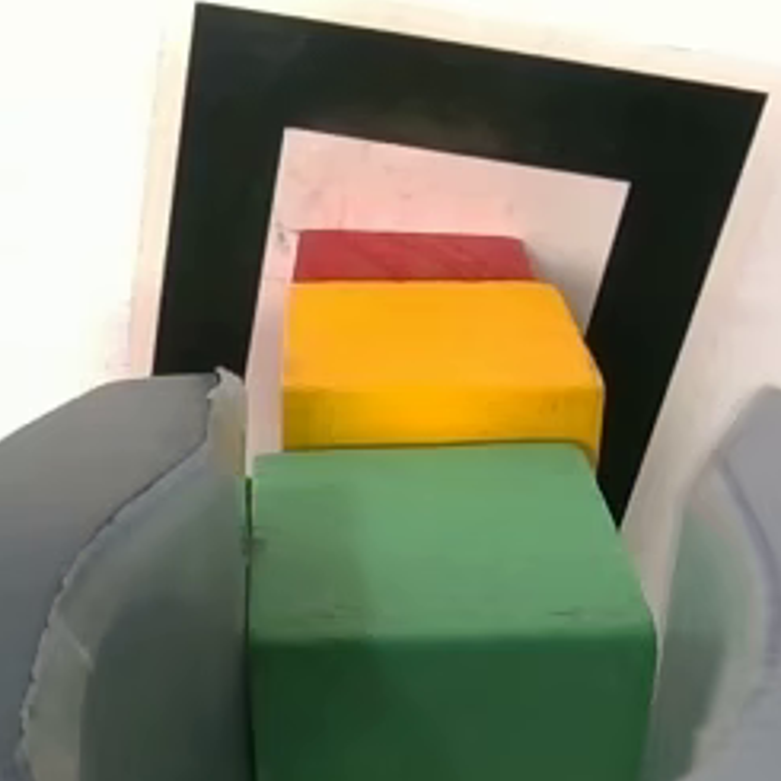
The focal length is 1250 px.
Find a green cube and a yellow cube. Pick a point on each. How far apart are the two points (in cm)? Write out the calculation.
Green cube: at (492, 709), depth ≈ 12.1 cm
Yellow cube: at (393, 364), depth ≈ 15.8 cm
Gap across the image ≈ 3.8 cm
Depth gap = 15.8 − 12.1 = 3.7 cm
Straight-line distance = √(gap across the image² + depth gap²) = √(3.8² + 3.7²) = 5.3 cm
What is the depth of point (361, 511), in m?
0.14
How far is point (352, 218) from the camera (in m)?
0.22
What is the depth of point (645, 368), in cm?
23.3
